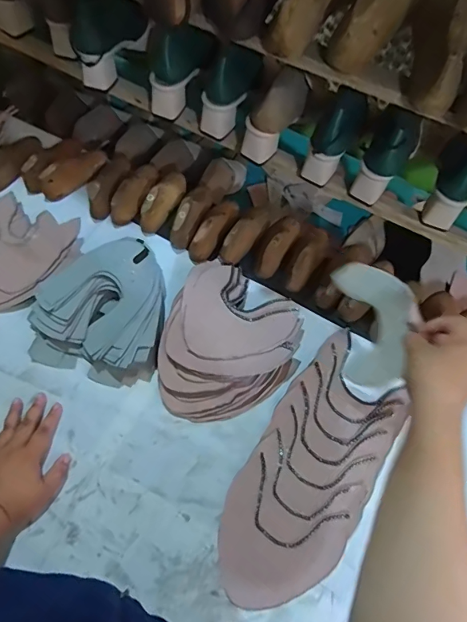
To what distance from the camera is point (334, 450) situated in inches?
24.68

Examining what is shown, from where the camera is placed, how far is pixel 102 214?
0.78 metres

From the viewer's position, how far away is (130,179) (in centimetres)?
76.0

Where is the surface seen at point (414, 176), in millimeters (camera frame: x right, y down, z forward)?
(441, -327, 1058)

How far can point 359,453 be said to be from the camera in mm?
624

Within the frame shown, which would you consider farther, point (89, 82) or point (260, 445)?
point (89, 82)

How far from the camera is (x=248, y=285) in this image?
29.06 inches

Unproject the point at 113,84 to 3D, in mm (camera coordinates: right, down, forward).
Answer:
(-211, -400, 768)

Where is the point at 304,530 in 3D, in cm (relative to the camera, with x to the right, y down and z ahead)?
(9.5, 29.4, 57.9)

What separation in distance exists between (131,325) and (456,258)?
723mm

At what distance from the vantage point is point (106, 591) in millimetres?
408

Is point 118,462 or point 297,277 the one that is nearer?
point 118,462

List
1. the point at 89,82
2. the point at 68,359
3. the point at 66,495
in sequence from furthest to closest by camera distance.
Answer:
1. the point at 89,82
2. the point at 68,359
3. the point at 66,495

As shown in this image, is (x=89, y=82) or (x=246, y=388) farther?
(x=89, y=82)

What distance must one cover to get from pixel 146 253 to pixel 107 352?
0.16 m

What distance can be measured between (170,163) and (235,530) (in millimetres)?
685

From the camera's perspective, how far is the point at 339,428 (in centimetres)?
64.0

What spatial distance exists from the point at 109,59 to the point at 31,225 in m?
0.31

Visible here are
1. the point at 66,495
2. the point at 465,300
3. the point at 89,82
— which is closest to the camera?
the point at 66,495

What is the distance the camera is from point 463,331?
467 mm

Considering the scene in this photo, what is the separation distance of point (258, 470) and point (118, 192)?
20.00 inches

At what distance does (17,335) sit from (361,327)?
1.813 ft

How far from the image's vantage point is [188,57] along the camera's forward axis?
699 mm
